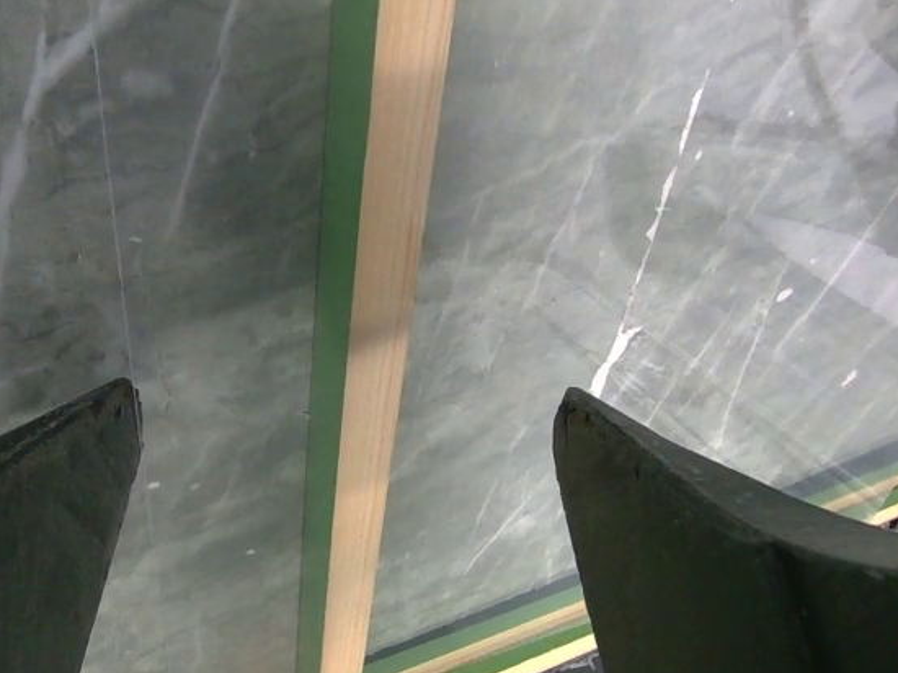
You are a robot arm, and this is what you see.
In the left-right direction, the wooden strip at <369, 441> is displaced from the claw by 5 mm to the right.
